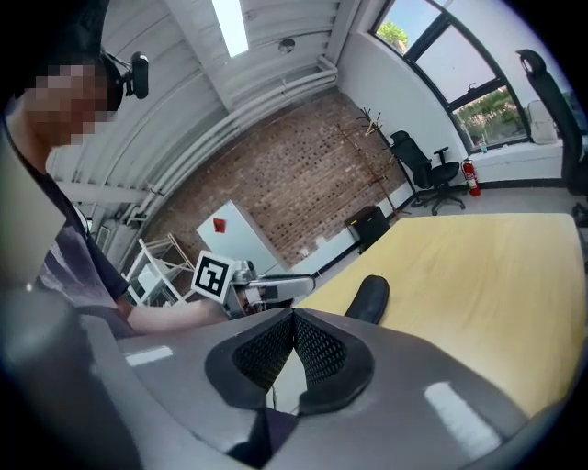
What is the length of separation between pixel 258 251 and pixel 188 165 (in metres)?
1.52

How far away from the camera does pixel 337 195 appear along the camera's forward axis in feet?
6.24

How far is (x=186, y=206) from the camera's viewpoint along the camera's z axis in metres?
1.77

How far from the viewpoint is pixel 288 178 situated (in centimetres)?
182.3

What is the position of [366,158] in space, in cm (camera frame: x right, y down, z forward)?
(110.9, -124.3, 184.6)

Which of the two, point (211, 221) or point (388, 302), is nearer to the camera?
point (388, 302)

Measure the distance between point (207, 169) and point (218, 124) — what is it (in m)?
0.68

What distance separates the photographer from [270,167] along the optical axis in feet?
5.86

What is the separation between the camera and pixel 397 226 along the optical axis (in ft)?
1.60

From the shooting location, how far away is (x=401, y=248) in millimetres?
370

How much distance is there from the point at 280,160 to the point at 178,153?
1.53 m

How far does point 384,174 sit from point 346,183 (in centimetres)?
71.7

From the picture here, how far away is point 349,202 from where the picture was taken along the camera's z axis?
6.321ft

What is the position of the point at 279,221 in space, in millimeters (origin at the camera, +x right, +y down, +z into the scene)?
(-206, -229, 1904)

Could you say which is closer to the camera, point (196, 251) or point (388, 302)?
point (388, 302)

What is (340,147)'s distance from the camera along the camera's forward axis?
180.2 centimetres
